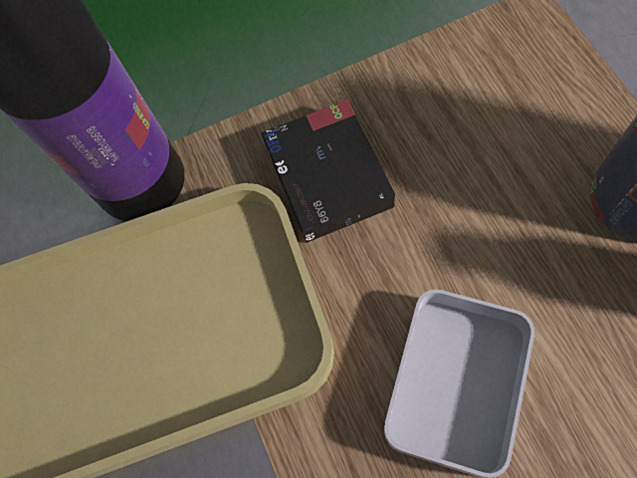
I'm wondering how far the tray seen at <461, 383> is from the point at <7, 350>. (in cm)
33.8 centimetres
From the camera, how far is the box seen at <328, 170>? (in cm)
46.4 centimetres
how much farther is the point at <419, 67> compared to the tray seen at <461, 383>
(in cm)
10.6 centimetres
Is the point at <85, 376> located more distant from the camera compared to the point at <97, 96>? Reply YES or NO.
YES
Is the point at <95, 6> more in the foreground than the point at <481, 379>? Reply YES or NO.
NO
